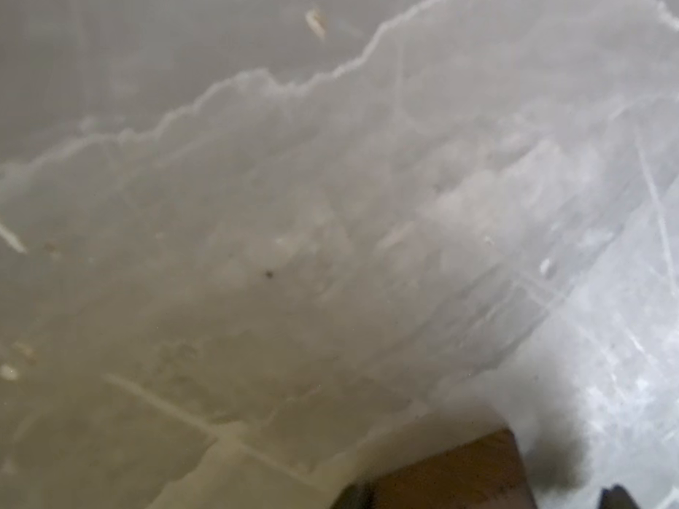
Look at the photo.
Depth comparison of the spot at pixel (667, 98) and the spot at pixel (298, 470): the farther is the spot at pixel (298, 470).
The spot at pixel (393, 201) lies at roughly 85 millimeters from the camera.
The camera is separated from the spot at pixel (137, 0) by 83 millimeters.
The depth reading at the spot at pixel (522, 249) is 84 millimeters.
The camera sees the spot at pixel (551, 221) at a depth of 82 millimeters.
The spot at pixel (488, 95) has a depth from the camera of 78 millimeters.
